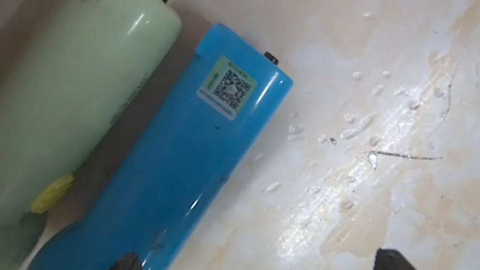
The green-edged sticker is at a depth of 10.7cm.
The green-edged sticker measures 1.5cm across.
